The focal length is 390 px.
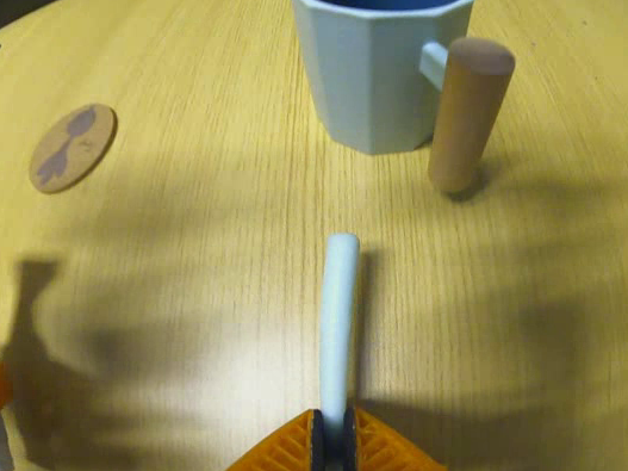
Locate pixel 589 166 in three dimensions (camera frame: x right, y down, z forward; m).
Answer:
(0.165, -0.049, 0.183)

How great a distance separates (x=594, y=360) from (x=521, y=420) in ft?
0.168

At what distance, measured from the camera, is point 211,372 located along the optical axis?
169 mm

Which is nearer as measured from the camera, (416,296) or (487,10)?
(416,296)

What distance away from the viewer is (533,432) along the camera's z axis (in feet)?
0.445

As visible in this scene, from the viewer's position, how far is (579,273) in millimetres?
161

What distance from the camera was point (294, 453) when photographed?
10.7 centimetres

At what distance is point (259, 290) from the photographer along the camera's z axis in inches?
7.20

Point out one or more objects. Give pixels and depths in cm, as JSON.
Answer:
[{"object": "cup", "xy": [381, 53], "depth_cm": 13.2}, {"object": "coaster", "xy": [73, 148], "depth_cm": 23.8}, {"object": "toothbrush", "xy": [337, 322], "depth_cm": 13.8}]

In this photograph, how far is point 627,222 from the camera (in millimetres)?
166

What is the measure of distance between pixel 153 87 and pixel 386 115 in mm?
191

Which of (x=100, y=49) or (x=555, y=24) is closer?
(x=555, y=24)

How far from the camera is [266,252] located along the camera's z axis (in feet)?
0.624

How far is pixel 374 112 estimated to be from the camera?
0.554ft

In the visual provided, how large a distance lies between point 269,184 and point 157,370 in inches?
4.99

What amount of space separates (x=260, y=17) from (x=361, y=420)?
13.13 inches

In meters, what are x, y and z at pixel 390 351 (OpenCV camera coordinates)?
(0.034, 0.059, 0.163)

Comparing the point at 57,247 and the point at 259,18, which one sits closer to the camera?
the point at 57,247
